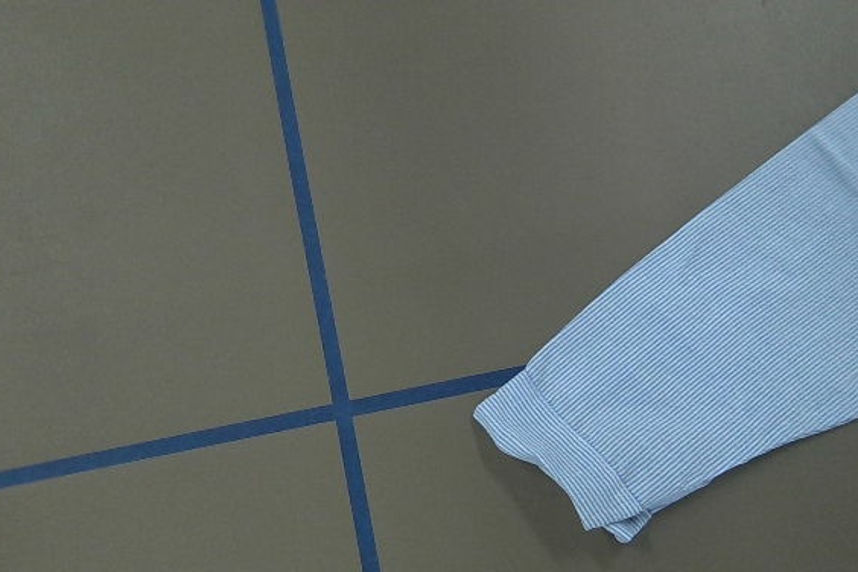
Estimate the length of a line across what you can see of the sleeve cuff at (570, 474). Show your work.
Physical size ≈ 10.0 cm
Endpoints: (496, 393), (615, 523)
Apparent size = √((615 − 496)² + (523 − 393)²) = 176 px
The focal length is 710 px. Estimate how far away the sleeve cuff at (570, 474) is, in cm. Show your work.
Distance = focal length × physical size ÷ apparent size = 710 × 10.0 ÷ 176 = 40.3 cm
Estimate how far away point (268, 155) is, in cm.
44.2
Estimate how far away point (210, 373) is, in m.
0.421
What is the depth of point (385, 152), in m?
0.444
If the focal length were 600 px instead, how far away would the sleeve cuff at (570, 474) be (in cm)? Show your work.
Distance = focal length × physical size ÷ apparent size = 600 × 10.0 ÷ 176 = 34.1 cm
